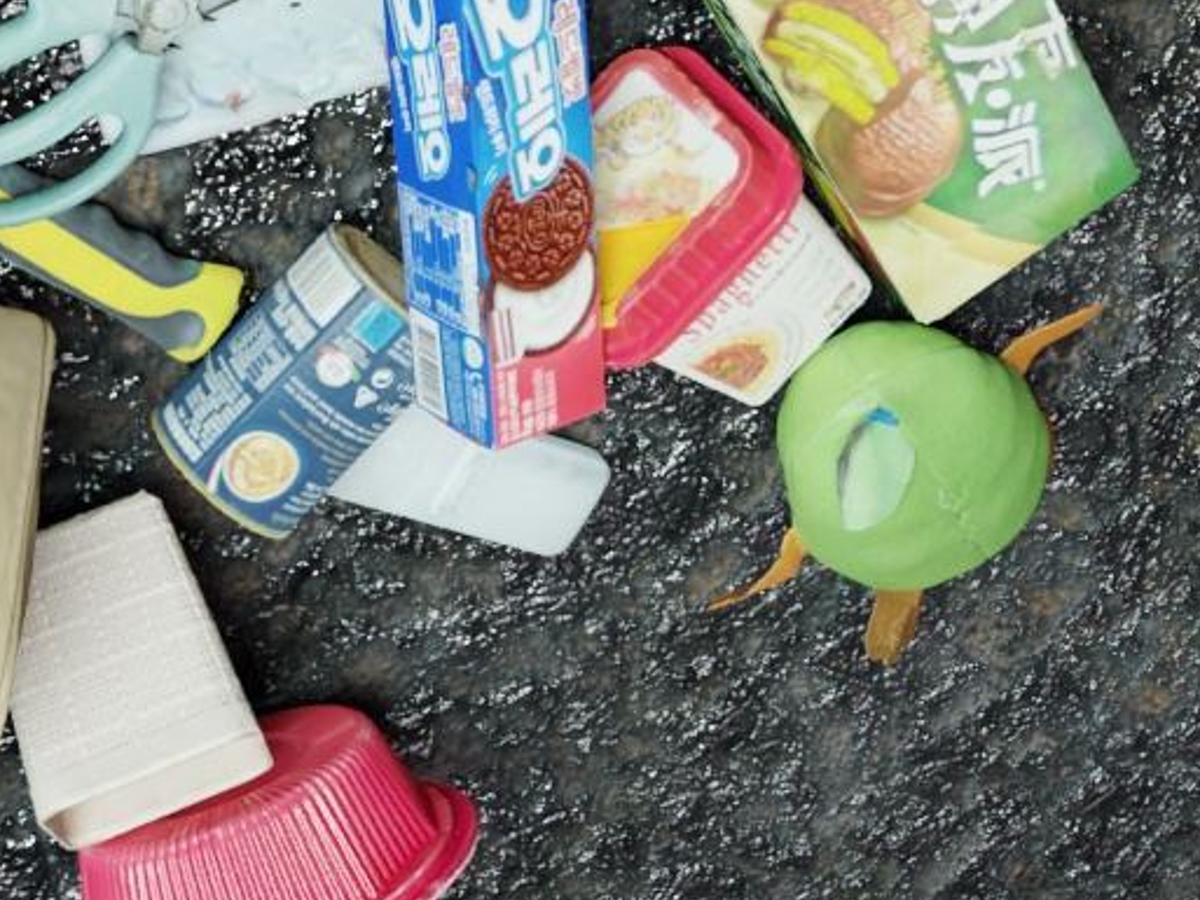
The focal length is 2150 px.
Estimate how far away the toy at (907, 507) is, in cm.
98.0
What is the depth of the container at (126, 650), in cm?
87.0
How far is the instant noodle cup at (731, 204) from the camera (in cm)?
88.9
